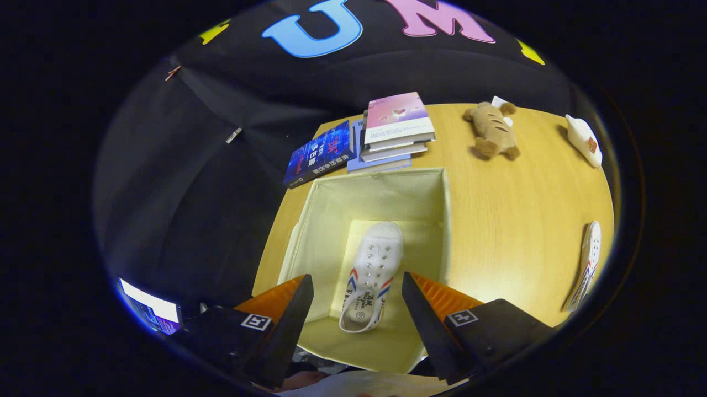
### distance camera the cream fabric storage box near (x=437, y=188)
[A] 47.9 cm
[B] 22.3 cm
[B]

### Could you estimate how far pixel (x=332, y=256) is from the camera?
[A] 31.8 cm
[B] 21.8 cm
[A]

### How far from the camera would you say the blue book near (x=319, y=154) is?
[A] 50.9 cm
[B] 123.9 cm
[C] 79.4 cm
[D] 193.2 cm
[A]

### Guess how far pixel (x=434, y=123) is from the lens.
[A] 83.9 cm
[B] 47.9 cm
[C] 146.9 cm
[B]

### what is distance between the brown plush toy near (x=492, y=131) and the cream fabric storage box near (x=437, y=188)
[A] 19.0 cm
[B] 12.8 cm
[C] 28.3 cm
[C]

